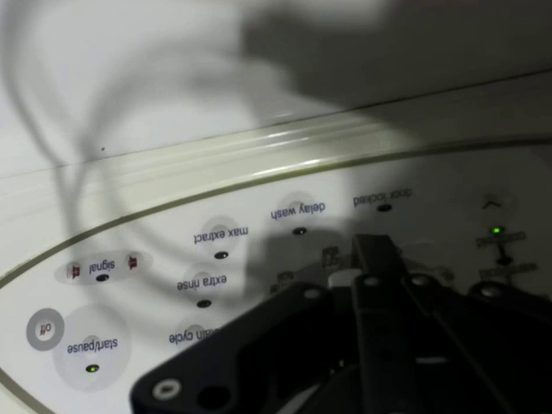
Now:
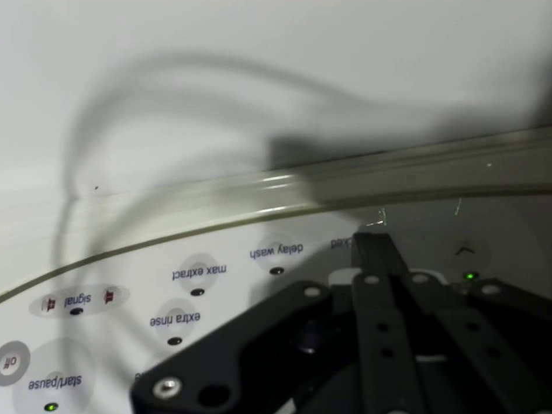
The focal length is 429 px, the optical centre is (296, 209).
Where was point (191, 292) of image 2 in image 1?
[215, 255]
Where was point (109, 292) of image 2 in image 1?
[132, 257]
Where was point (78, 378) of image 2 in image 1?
[114, 341]
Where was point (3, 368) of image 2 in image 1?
[39, 334]
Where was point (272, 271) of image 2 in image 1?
[295, 231]
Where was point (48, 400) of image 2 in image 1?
[88, 362]
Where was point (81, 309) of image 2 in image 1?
[107, 275]
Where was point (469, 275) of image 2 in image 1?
[496, 230]
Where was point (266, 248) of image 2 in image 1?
[287, 208]
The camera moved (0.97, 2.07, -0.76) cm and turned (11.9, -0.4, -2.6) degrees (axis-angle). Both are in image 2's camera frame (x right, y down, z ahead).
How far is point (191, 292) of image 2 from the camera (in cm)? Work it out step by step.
Match in image 1: (215, 255)
Lens distortion: small
With the camera's turn undone = (215, 255) rotated by (-11.9, 0.4, 2.6) degrees = (210, 344)
Parallax in y = 344 - 292 = 52 px
Pixels from centre = 344 - 209 = 135 px
Depth = (focal length * move down - pixels from centre * move ahead) / parallax = (429 * 2.07 - 135 * (-0.76)) / 52 = (888.03 - (-102.6)) / 52 = 990.63 / 52 = 19.1 cm
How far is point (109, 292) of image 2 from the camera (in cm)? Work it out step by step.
Match in image 1: (132, 257)
Lens distortion: small
With the camera's turn undone = (132, 257) rotated by (-11.9, 0.4, 2.6) degrees = (124, 343)
Parallax in y = 343 - 292 = 51 px
Pixels from centre = 343 - 209 = 134 px
Depth = (focal length * move down - pixels from centre * move ahead) / parallax = (429 * 2.07 - 134 * (-0.76)) / 51 = (888.03 - (-101.84)) / 51 = 989.87 / 51 = 19.4 cm
